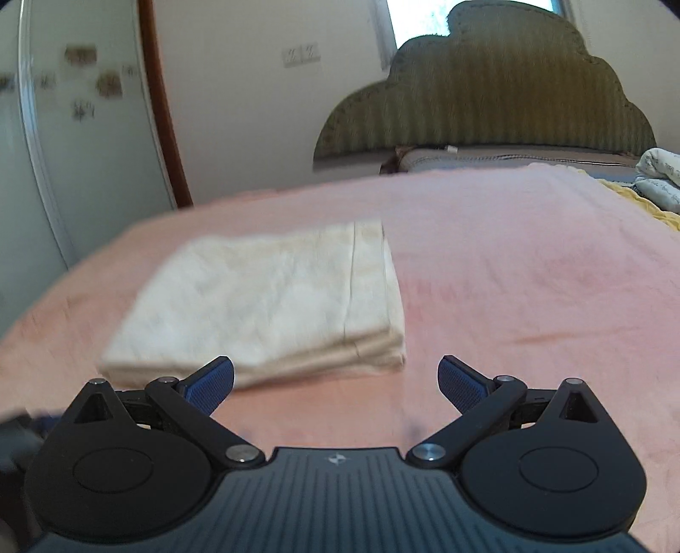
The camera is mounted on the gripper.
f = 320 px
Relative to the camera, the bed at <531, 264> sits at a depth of 12.2 inches.
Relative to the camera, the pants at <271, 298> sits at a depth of 11.2 inches.
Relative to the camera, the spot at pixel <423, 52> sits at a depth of 42.2 inches.
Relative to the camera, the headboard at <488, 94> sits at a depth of 44.0 inches.
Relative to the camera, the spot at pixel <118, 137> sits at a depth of 40.6 inches.
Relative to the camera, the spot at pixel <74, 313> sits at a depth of 14.6 inches.
